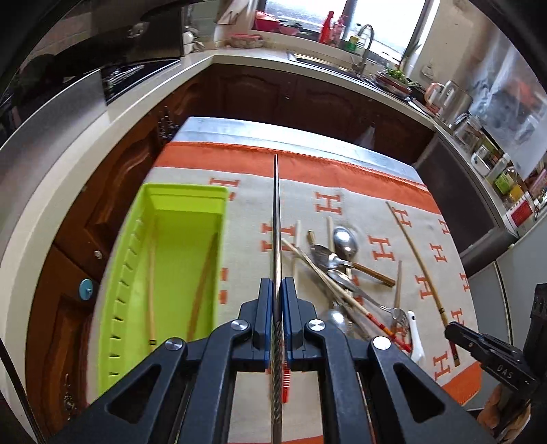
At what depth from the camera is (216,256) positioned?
24.6cm

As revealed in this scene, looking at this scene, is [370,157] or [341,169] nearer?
[341,169]

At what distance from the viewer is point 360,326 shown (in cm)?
22.6

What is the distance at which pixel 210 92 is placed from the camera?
0.714 meters

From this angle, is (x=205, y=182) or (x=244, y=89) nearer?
(x=205, y=182)

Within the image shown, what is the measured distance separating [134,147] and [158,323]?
357 millimetres

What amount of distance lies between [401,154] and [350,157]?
2.355 feet

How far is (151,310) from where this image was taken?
0.191 metres

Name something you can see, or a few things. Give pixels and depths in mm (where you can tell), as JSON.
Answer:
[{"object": "cluttered kitchen counter", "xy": [479, 143]}, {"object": "lime green tray", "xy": [191, 195], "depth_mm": 256}, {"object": "long metal chopstick", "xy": [276, 212]}]

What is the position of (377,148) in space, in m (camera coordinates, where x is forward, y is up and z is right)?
(0.907, 0.422, 0.528)

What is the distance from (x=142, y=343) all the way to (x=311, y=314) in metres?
0.194

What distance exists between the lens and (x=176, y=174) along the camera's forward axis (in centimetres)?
31.2

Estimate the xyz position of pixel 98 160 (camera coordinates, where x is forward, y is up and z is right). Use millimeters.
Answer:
(216, 105, -255)

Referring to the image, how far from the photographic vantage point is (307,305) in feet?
0.315

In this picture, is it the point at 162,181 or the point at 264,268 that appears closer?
the point at 264,268

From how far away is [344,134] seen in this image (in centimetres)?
86.9

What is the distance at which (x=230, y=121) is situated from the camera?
44.6 centimetres

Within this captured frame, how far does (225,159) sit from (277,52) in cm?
91.0
